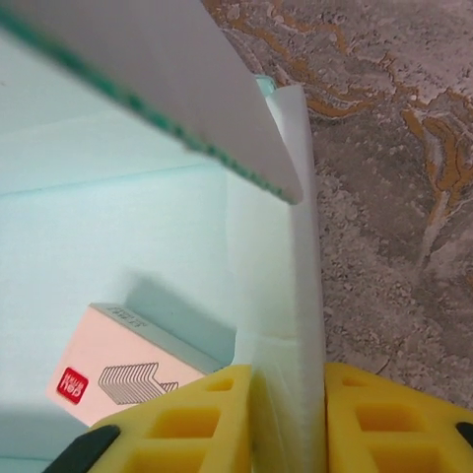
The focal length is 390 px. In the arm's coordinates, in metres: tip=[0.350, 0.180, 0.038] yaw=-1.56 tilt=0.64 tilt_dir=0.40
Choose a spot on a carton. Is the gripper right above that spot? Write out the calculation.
Carton: pixel (129, 379)
Spot straight below the gripper: (287, 382)
Offset right in the image ≈ -0.047 m
Offset up in the image ≈ -0.002 m
Image right, in the arm's axes = (cos(yaw), sin(yaw)) = (cos(-1.56), sin(-1.56)) = (0.011, -1.000)
Image up, in the arm's axes = (-sin(yaw), cos(yaw)) = (1.000, 0.011)
Move = offset right · image right + offset up · image up = -0.047 · (0.011, -1.000) + (-0.002) · (1.000, 0.011) = (-0.003, 0.047) m
New position = tip + move = (0.350, 0.180) + (-0.003, 0.047) = (0.347, 0.227) m
Distance to move = √((-0.003)² + 0.047²) = 0.047 m
Lined up (within 0.02 m)? 0.047 ≥ 0.02, so no
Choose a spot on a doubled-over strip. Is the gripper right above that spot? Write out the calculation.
Doubled-over strip: pixel (282, 296)
Spot straight below the gripper: (287, 382)
Offset right in the image ≈ 0.004 m
Offset up in the image ≈ 0.021 m
Image right, in the arm's axes = (cos(yaw), sin(yaw)) = (cos(-1.56), sin(-1.56)) = (0.011, -1.000)
Image up, in the arm's axes = (-sin(yaw), cos(yaw)) = (1.000, 0.011)
Move = offset right · image right + offset up · image up = 0.004 · (0.011, -1.000) + 0.021 · (1.000, 0.011) = (0.021, -0.004) m
New position = tip + move = (0.350, 0.180) + (0.021, -0.004) = (0.371, 0.176) m
Distance to move = √(0.021² + (-0.004)²) = 0.021 m
Lined up (within 0.02 m)? 0.021 ≥ 0.02, so no
